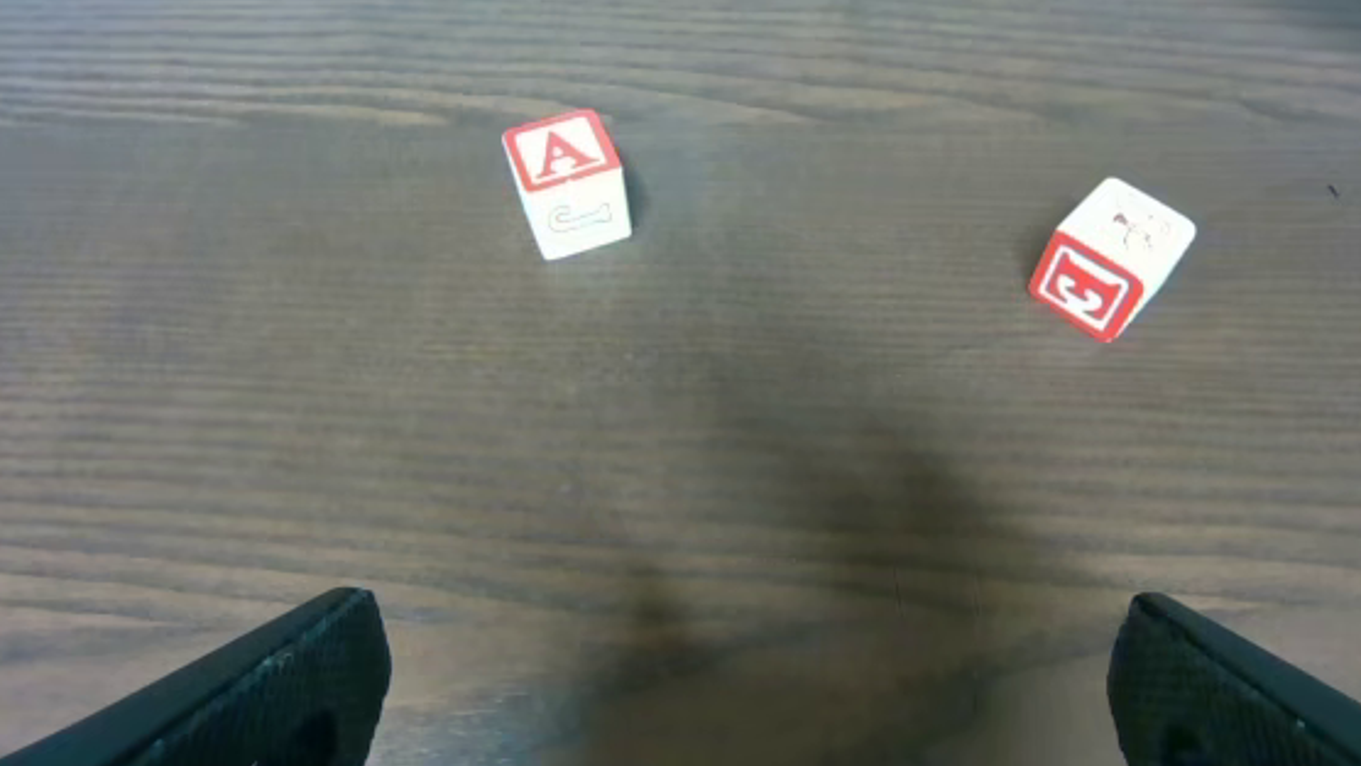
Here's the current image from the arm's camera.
Question: How much jaw opening does the cube located at x=1119, y=243 require?
A: 5.9 centimeters
B: 3.1 centimeters
C: 1.6 centimeters
D: 11.4 centimeters
Answer: B: 3.1 centimeters

Question: Report the depth value at the cube located at x=1119, y=243.
A: 14.3 centimeters
B: 52.3 centimeters
C: 34.0 centimeters
D: 22.1 centimeters
Answer: D: 22.1 centimeters

